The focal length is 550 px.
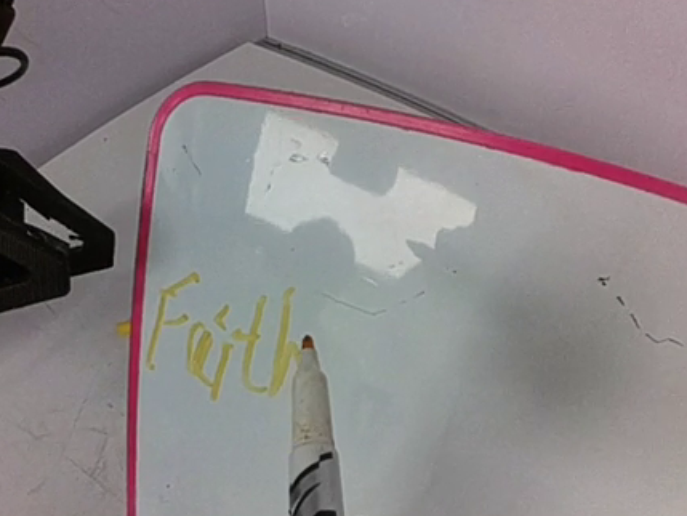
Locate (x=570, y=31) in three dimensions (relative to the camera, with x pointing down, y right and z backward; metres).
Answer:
(-0.238, 0.238, -0.514)

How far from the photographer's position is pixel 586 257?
17.0cm

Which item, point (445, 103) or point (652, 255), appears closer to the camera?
point (652, 255)

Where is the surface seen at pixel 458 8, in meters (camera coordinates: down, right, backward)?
(-0.291, 0.136, -0.593)

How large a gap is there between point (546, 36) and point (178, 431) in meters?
0.529

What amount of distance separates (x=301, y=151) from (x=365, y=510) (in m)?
0.149

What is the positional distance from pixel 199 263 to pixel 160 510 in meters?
0.140

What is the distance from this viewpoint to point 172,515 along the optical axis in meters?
0.251

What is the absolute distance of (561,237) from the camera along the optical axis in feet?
0.560

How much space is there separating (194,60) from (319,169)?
685 millimetres

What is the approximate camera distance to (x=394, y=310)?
0.192 m

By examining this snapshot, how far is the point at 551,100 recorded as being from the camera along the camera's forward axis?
1.912 ft

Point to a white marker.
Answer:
(313, 460)

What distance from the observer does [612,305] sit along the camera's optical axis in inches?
6.78

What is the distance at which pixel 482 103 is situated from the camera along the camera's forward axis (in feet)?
2.149

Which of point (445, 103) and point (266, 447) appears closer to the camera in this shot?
point (266, 447)

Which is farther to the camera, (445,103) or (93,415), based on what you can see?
(445,103)

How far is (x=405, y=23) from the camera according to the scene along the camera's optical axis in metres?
0.662
